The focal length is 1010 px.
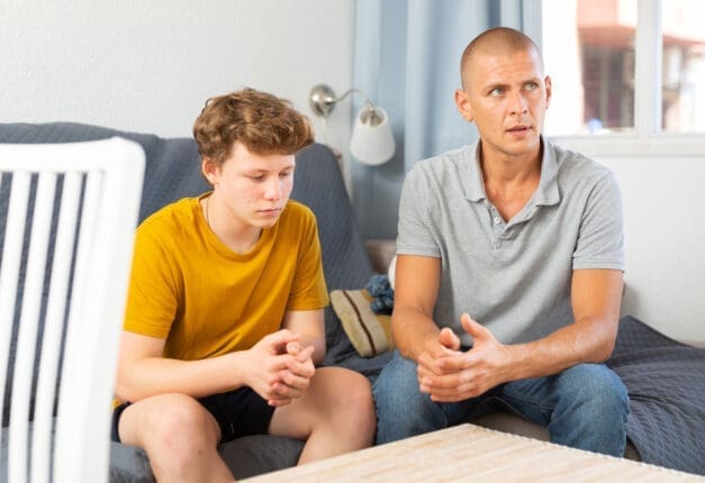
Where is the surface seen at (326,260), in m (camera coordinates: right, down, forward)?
(-0.07, 0.05, 2.72)

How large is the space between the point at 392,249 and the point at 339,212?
23 centimetres

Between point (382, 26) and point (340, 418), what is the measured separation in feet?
6.16

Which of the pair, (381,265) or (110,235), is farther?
(381,265)

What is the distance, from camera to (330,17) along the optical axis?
10.9ft

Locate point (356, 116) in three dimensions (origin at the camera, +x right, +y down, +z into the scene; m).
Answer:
(0.02, -0.42, 3.38)

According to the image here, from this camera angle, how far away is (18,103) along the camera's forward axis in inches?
97.5

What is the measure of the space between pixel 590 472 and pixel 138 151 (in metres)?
0.76

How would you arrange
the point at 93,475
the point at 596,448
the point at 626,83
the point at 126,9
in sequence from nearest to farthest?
1. the point at 93,475
2. the point at 596,448
3. the point at 126,9
4. the point at 626,83

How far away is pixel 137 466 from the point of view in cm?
160

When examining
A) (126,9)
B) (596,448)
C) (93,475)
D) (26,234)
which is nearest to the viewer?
(93,475)

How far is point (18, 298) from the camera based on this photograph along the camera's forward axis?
2141 mm

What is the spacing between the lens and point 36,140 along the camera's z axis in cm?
225

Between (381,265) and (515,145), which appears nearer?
(515,145)

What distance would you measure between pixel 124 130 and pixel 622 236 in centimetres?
136

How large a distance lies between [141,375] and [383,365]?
874 mm

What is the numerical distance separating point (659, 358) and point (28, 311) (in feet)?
5.60

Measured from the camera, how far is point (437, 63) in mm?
3219

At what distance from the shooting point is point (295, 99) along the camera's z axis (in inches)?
126

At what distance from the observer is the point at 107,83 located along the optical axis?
267 centimetres

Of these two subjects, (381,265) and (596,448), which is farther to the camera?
(381,265)

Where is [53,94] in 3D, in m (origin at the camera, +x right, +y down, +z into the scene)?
(-0.76, -0.37, 2.55)

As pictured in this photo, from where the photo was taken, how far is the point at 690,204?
2816mm
